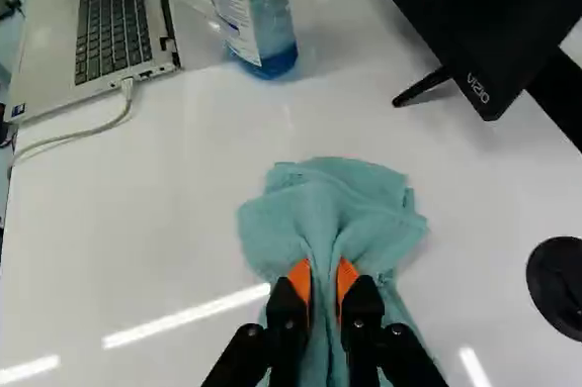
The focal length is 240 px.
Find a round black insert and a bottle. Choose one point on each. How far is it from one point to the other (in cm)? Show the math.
Round black insert: pixel (578, 288), depth ≈ 19.7 cm
Bottle: pixel (252, 3), depth ≈ 22.0 cm
Offset across the image ≈ 38.1 cm
Depth offset = 22.0 - 19.7 = 2.3 cm
Total distance = sqrt(offset across the image^2 + depth offset^2) = sqrt(38.1^2 + 2.3^2) = 38.2 cm
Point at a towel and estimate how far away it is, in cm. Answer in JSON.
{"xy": [324, 210], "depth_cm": 17.8}
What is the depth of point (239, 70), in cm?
30.4
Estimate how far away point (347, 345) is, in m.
0.122
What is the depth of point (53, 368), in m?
0.187
